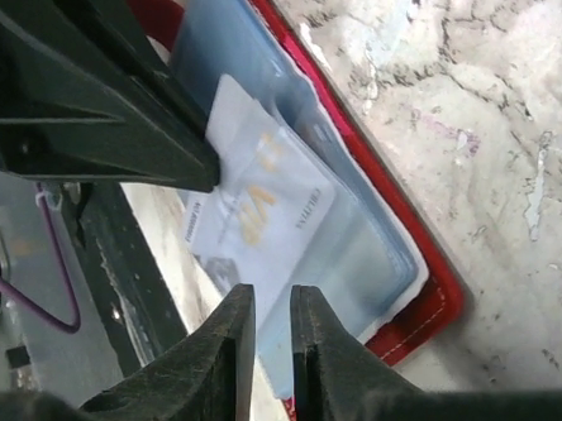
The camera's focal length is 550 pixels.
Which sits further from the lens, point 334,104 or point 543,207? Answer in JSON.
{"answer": "point 334,104"}

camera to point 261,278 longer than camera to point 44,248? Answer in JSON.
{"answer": false}

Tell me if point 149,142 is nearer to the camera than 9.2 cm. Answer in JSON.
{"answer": false}

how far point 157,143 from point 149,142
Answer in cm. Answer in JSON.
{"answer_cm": 0.3}

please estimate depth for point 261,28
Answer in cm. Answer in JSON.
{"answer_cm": 18.5}

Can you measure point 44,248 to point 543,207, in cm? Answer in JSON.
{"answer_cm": 53.1}

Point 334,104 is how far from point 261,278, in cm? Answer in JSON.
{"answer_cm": 6.7}

